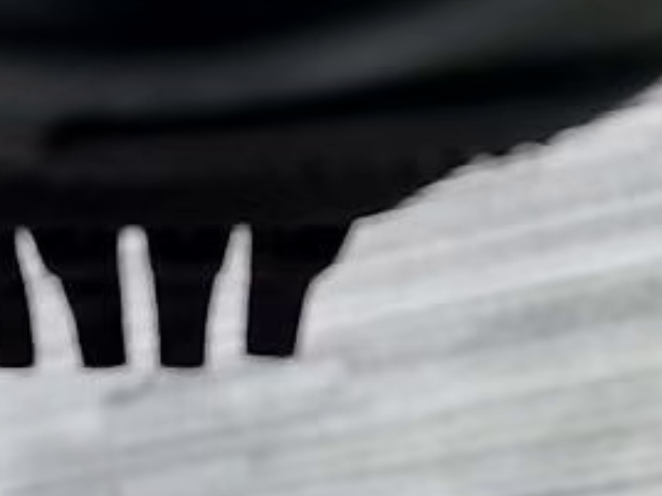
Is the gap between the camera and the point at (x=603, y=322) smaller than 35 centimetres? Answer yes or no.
no
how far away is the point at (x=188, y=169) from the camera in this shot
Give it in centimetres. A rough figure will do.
7 centimetres
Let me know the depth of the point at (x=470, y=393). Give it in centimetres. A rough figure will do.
57 centimetres
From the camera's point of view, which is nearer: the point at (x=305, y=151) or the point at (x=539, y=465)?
the point at (x=305, y=151)
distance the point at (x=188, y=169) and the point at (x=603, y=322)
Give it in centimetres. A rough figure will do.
57 centimetres
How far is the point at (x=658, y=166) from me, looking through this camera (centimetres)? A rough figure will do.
64 centimetres
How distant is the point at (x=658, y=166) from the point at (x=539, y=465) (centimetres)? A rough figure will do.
24 centimetres
